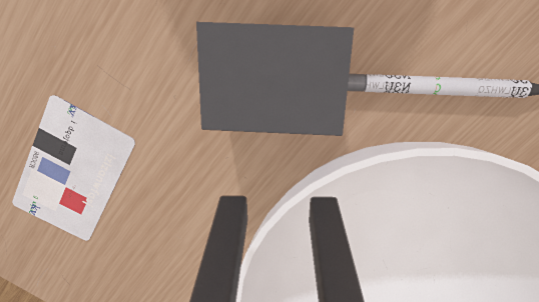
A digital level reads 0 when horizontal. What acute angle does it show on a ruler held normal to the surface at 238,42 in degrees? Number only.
90
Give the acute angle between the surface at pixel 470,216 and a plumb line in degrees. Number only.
48
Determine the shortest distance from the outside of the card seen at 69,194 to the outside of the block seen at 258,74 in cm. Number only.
6.0
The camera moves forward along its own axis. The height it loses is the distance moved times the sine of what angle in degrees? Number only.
70
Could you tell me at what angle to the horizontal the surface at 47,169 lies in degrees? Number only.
0
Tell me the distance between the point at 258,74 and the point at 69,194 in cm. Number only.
16.1
